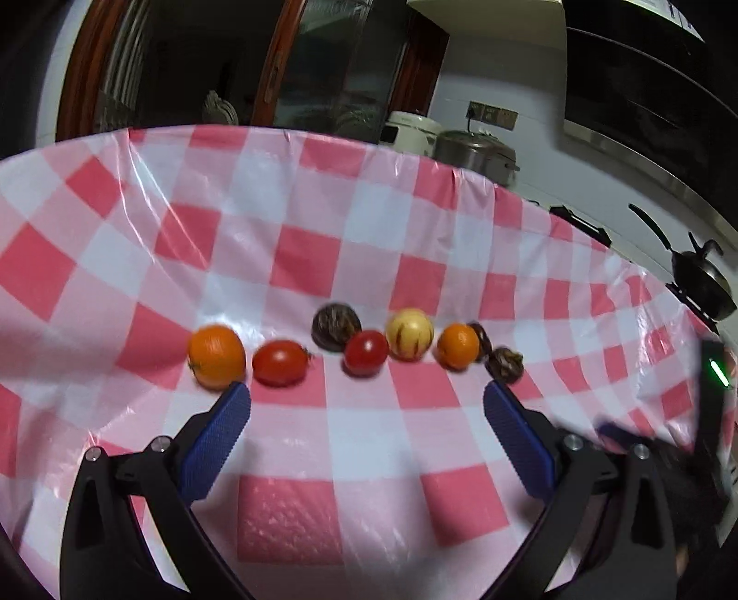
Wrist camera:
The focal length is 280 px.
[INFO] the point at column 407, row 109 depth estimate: 47.0 inches
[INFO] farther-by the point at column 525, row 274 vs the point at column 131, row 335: 6.7 inches
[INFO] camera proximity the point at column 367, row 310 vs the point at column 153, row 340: The point at column 153, row 340
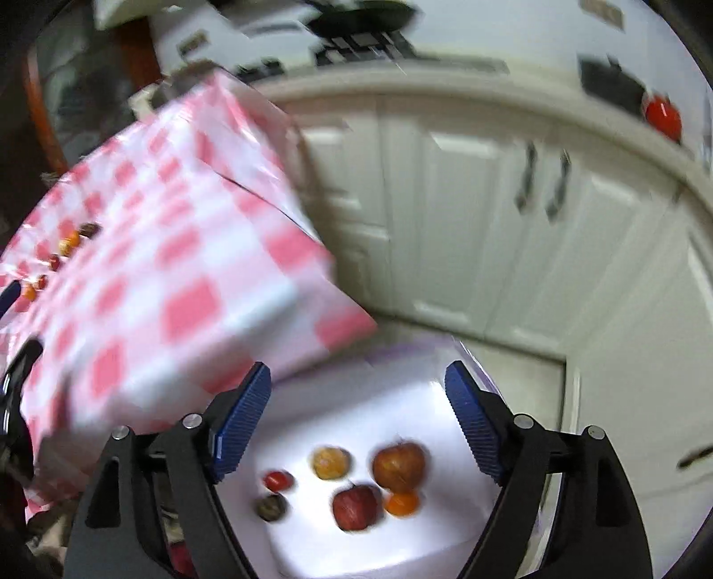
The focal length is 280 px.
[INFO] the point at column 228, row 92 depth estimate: 10.2 inches
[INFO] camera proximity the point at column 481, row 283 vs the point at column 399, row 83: The point at column 399, row 83
